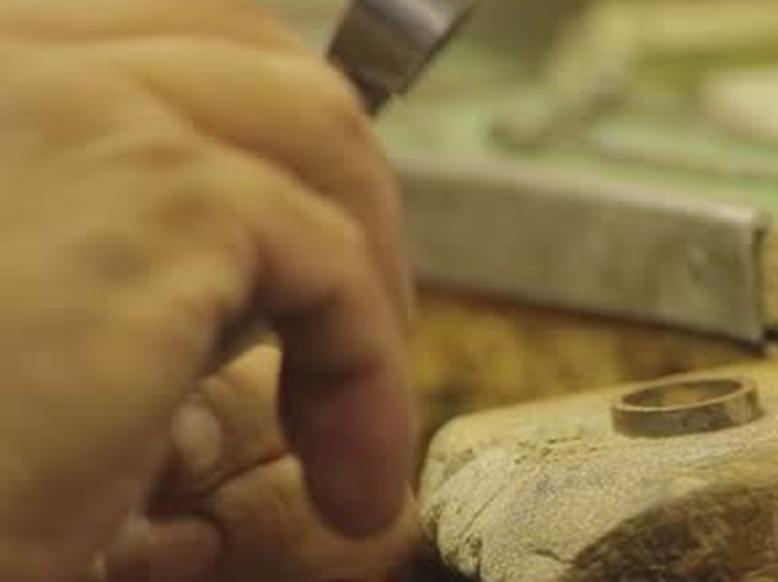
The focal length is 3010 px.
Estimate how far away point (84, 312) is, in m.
0.303
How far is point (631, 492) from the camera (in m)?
0.365
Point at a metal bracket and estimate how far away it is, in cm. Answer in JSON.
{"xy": [586, 245], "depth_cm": 51.1}
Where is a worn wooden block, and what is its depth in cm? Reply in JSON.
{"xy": [669, 502], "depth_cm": 36.0}
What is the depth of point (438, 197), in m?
0.555
